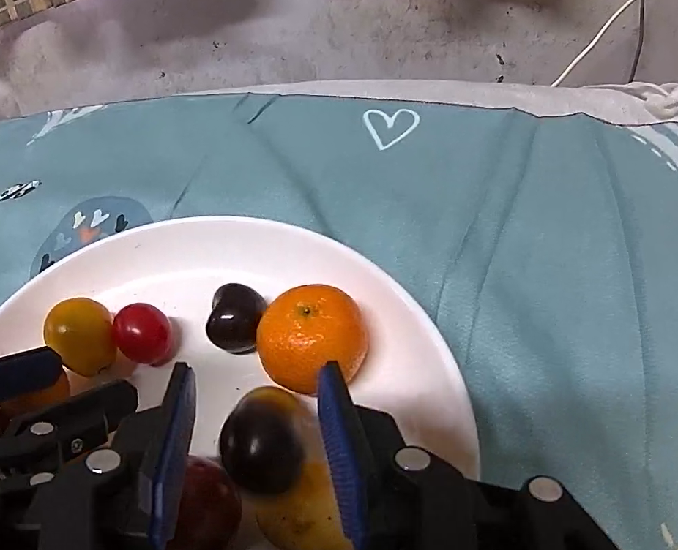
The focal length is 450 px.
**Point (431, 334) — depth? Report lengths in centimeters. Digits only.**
17.4

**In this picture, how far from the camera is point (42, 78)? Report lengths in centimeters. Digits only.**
84.4

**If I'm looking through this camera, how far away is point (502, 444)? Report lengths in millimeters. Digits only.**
163

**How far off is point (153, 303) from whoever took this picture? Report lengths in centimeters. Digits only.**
22.6

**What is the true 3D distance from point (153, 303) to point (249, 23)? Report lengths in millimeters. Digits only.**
737

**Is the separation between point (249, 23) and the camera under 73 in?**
yes

